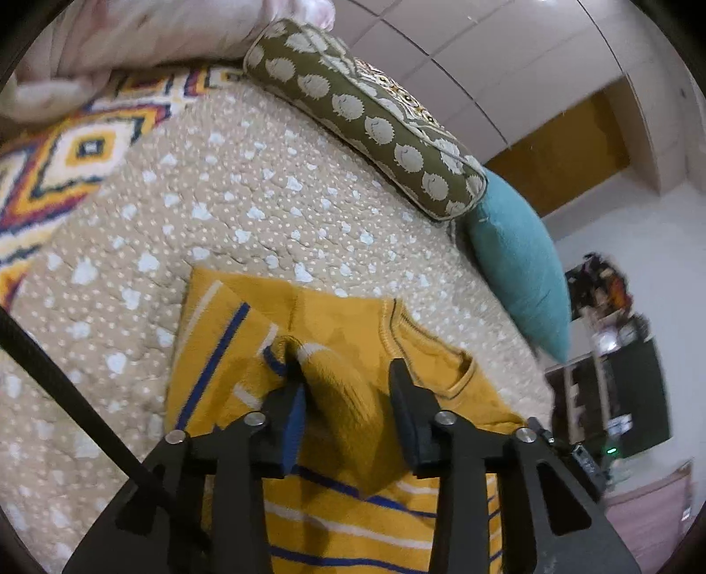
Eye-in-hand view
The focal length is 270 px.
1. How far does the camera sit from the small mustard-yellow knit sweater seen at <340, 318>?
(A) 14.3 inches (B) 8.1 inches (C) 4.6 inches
(B)
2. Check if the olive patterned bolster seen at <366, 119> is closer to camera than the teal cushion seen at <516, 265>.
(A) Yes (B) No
(A)
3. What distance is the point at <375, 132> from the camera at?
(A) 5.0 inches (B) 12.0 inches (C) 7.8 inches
(B)
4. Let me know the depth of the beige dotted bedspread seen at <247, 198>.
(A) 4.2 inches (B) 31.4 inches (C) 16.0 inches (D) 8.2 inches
(D)
